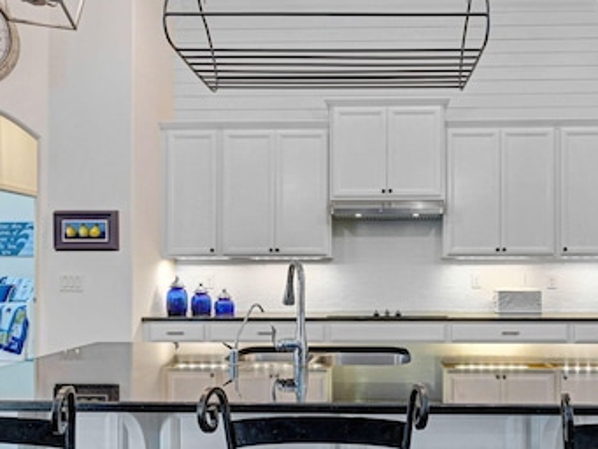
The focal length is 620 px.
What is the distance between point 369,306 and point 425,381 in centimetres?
322

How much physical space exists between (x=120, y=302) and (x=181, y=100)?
5.90 ft

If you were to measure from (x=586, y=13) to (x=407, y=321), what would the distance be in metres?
2.91

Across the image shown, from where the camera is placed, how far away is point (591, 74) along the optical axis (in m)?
4.88

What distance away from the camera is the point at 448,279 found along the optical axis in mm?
4994

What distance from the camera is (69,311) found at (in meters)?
4.54

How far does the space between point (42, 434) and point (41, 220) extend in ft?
11.5

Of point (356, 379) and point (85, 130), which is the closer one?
point (356, 379)

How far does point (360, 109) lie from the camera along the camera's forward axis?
4737 millimetres

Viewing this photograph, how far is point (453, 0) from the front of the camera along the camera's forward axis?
5.10m

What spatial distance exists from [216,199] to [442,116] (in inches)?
73.2

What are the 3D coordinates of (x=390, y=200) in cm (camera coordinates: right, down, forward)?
(70, -18, 468)

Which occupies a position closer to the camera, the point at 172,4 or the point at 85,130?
the point at 85,130

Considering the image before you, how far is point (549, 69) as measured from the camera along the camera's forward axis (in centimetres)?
494

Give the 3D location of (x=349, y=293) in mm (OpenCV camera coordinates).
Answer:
(430, 579, 5105)

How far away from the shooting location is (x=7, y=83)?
451 cm

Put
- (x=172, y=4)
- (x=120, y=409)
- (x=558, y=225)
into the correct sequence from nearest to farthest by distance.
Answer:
(x=120, y=409) → (x=558, y=225) → (x=172, y=4)

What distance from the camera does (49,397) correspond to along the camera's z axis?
175 cm

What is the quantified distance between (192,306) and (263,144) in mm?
1366

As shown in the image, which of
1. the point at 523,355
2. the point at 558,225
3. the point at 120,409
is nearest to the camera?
the point at 120,409

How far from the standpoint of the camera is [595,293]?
479cm

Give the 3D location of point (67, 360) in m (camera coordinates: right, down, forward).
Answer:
(-0.87, 0.52, 2.43)

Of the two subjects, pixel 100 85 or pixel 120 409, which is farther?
pixel 100 85
